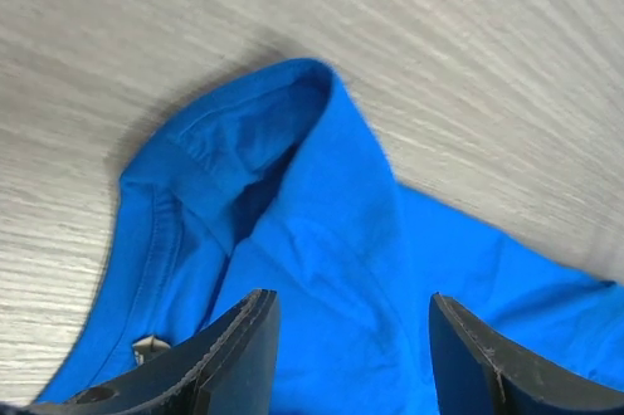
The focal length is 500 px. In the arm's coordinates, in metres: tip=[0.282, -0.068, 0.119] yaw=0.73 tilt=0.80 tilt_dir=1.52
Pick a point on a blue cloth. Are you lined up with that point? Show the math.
Blue cloth: at (266, 188)
Spot straight below the gripper: (238, 231)
Error right in the image ≈ 0.013 m
Error up in the image ≈ 0.018 m
Image right, in the arm's axes = (cos(yaw), sin(yaw)) = (cos(0.73), sin(0.73)) = (0.745, 0.667)
Image up, in the arm's axes = (-sin(yaw), cos(yaw)) = (-0.667, 0.745)
Move = error right × image right + error up × image up = 0.013 × (0.745, 0.667) + 0.018 × (-0.667, 0.745) = (-0.002, 0.022) m
New position = tip + move = (0.282, -0.068) + (-0.002, 0.022) = (0.280, -0.046) m
Length of the move = √((-0.002)² + 0.022²) = 0.022 m
Lined up (within 0.02 m)? 0.022 ≥ 0.02, so no
